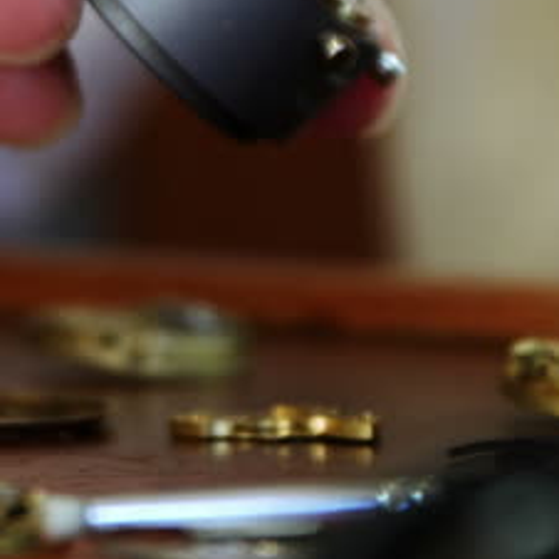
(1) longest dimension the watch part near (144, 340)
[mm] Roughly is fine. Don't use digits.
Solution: twenty-five millimetres
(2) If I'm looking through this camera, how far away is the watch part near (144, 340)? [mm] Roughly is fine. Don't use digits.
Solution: two hundred eighty-one millimetres
